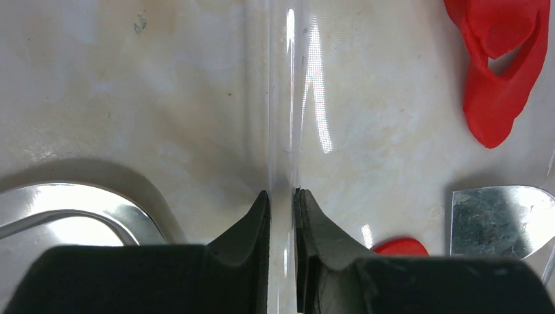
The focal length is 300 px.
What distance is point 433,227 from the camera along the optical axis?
20.6 cm

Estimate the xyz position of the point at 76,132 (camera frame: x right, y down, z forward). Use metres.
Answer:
(-0.077, -0.009, 0.116)

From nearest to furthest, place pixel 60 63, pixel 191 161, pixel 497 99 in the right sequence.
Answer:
pixel 60 63 < pixel 191 161 < pixel 497 99

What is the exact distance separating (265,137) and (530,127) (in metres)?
0.193

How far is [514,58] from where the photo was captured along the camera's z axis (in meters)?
0.163

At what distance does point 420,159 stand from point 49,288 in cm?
18.4

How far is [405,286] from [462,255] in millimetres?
231

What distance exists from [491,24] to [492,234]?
0.499 ft

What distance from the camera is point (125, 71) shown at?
0.113 metres

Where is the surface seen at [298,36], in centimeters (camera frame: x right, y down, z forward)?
(0.9, -5.2, 12.8)

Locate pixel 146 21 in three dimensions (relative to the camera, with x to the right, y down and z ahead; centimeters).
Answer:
(-4.8, -5.0, 10.9)

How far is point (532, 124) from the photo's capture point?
200mm

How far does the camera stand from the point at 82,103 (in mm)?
113

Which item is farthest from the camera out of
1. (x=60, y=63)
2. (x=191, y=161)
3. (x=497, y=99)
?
(x=497, y=99)

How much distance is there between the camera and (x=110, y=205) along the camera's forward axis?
0.403ft

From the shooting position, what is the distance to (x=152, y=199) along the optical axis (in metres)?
0.135

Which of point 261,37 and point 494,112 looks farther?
point 494,112

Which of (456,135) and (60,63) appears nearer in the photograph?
(60,63)

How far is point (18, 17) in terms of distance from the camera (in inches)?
3.87

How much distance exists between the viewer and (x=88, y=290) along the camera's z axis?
32mm

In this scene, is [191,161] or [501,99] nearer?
[191,161]

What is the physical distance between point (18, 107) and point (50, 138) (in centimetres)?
1.4

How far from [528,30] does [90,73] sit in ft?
0.616
